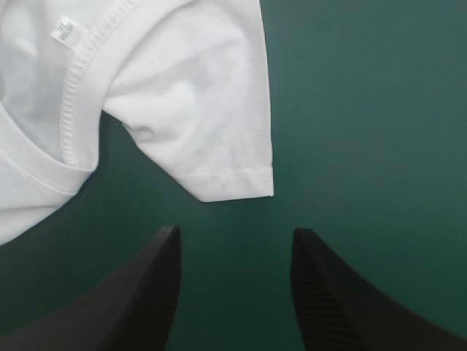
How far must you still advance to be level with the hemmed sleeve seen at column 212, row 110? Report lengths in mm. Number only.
135

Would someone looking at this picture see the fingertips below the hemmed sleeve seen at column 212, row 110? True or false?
true

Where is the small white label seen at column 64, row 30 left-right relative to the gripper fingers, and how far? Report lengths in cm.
11.1 to the left

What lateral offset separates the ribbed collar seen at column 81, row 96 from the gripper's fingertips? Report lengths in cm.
10.2 to the left

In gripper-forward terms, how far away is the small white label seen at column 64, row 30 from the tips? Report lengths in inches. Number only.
5.8

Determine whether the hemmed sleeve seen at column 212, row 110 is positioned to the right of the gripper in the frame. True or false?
false

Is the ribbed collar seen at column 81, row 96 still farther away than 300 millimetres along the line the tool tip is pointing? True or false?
false

